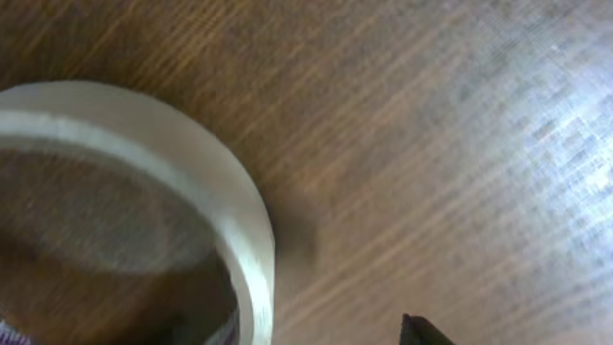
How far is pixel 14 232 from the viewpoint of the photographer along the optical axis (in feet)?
0.366

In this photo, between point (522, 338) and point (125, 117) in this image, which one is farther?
point (522, 338)

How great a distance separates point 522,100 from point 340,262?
2.37 inches

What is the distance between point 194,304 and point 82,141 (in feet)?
0.202

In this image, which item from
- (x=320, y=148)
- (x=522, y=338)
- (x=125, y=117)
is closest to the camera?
(x=125, y=117)

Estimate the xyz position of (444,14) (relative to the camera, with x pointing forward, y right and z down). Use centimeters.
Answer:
(9.6, 3.0, -3.4)

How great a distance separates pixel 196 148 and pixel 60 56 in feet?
0.122

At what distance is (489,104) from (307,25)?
0.152 ft

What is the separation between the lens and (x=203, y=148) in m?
0.097

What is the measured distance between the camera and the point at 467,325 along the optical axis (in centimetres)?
13.0

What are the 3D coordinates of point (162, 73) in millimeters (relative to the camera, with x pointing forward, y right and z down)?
(99, -32, -22)

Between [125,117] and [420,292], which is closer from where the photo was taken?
[125,117]

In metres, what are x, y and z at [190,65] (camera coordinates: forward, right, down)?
(0.098, -0.026, -0.024)

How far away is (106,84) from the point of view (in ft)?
0.324

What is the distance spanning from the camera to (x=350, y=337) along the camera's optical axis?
5.13 inches

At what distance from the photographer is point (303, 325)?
128 millimetres

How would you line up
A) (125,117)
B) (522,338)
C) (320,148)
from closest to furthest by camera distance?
(125,117) → (320,148) → (522,338)

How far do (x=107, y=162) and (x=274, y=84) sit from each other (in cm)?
4.0

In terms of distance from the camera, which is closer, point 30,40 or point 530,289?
point 30,40

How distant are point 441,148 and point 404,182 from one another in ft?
0.040

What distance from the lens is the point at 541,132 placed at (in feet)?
0.353

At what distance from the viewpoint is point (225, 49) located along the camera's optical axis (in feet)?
0.320

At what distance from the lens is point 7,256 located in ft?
0.374
